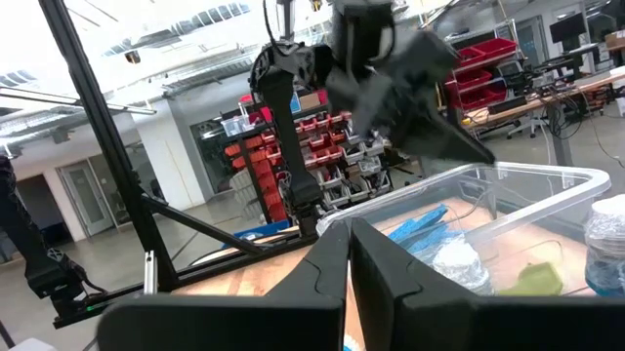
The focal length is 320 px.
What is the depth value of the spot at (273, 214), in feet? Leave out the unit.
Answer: 8.7
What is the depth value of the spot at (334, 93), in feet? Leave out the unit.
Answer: 1.2
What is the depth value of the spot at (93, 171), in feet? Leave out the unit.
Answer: 15.1
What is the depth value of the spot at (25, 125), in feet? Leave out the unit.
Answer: 13.2
